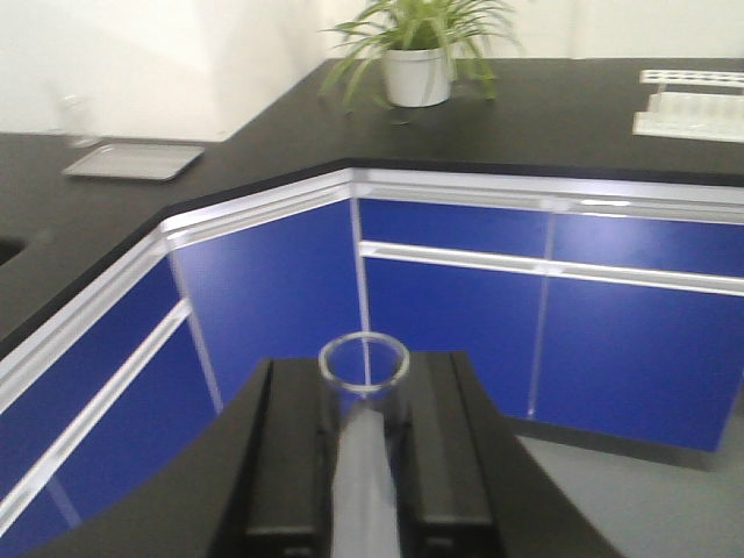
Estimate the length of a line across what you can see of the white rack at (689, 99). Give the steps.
Real size: about 12.0 cm
Opposite edges: (688, 137), (691, 71)
Apparent size = sqrt((691 - 688)^2 + (137 - 71)^2) = 66 px
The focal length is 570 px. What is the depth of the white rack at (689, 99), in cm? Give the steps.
Distance from the camera = focal length * real size / apparent size = 570 * 12.0 / 66 = 103.6 cm
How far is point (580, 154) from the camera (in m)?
1.02
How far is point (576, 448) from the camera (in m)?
1.41
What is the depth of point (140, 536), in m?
0.06
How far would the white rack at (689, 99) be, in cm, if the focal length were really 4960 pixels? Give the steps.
Distance from the camera = focal length * real size / apparent size = 4960 * 12.0 / 66 = 901.8 cm
